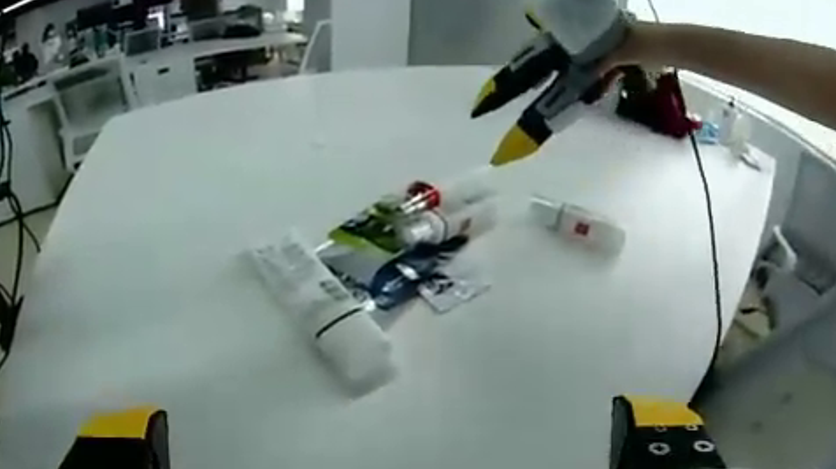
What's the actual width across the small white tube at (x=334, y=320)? 1.7 in.
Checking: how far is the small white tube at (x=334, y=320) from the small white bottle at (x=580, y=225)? 11.5 in.
